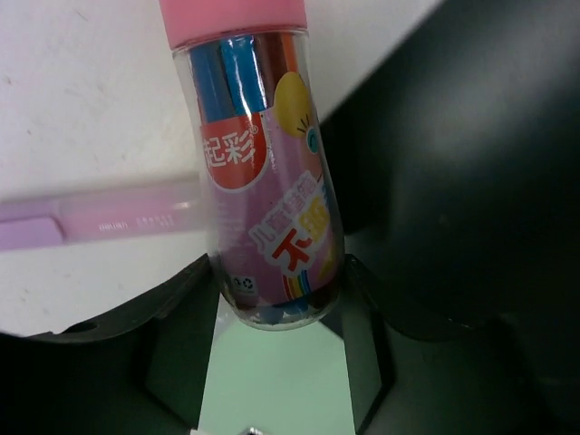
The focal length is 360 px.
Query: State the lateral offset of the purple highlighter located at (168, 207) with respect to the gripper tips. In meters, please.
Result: 0.050 left
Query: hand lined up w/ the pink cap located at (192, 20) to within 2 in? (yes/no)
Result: No.
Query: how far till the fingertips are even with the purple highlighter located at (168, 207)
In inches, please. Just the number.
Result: 0.9
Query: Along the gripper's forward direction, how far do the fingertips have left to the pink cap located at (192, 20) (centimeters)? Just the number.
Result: 2.5
